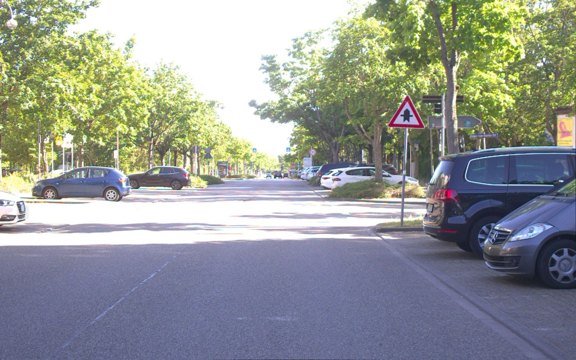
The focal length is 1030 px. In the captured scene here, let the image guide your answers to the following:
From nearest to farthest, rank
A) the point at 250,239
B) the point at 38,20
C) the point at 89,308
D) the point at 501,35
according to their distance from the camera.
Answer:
the point at 89,308 → the point at 250,239 → the point at 501,35 → the point at 38,20

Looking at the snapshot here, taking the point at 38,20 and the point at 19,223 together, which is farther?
the point at 38,20

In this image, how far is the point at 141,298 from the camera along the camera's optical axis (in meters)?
11.7

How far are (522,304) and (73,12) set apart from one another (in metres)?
35.6

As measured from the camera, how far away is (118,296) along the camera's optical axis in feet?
39.2

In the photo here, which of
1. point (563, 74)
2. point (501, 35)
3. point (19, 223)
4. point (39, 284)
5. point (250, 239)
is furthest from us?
point (563, 74)

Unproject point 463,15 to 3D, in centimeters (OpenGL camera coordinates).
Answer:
(438, 395, -2549)

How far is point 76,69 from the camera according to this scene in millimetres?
53875

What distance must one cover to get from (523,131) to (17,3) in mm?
31263

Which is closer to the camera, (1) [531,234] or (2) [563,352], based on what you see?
(2) [563,352]

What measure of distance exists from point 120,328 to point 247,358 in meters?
1.80

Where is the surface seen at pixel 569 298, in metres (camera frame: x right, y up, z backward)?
(3.23, -1.38, -11.73)

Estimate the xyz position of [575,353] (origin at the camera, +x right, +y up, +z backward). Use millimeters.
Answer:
(2375, -1440, -8427)

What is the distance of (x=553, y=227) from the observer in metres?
12.3

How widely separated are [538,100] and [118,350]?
1764 inches

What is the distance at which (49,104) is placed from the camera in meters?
45.2

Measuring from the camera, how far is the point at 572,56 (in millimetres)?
49546

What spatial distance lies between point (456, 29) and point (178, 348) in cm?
1928

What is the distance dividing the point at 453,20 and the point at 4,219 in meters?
11.9

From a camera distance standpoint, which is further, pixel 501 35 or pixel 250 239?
pixel 501 35

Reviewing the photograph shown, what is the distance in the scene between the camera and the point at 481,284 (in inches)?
522

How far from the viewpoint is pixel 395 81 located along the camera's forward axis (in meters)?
48.0

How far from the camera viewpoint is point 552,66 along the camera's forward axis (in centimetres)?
4893
